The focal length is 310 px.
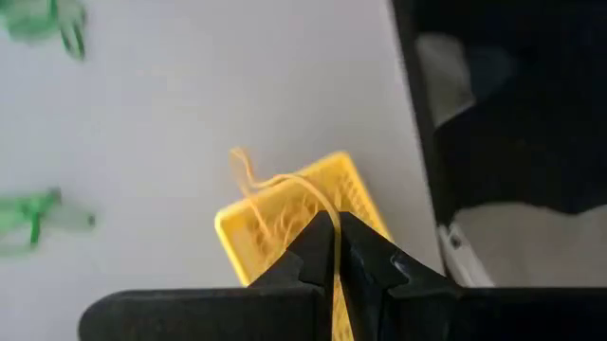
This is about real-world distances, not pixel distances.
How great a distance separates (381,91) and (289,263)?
26.3 centimetres

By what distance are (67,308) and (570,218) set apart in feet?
1.590

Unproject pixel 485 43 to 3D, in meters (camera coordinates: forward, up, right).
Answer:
(0.307, 0.132, 0.180)

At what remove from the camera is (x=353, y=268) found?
7.9 cm

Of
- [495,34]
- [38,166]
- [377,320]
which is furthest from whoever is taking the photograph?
[495,34]

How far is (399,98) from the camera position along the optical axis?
11.78 inches

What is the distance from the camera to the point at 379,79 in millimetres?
299

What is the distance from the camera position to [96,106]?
0.285m

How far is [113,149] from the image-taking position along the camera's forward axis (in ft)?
0.932

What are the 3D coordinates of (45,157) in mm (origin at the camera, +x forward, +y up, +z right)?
(281, 15, -242)

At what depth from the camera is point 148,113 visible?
0.287 meters

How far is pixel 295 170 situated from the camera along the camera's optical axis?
29.0cm

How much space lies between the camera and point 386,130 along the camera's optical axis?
0.297 meters

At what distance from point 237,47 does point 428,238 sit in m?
0.259

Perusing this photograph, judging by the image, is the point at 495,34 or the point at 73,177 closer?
the point at 73,177

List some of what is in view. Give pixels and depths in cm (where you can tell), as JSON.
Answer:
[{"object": "yellow rubber band", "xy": [309, 187]}, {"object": "yellow basket", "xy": [276, 227], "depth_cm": 25.3}]

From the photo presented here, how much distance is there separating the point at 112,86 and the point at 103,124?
1.45 inches

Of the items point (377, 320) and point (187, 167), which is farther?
point (187, 167)
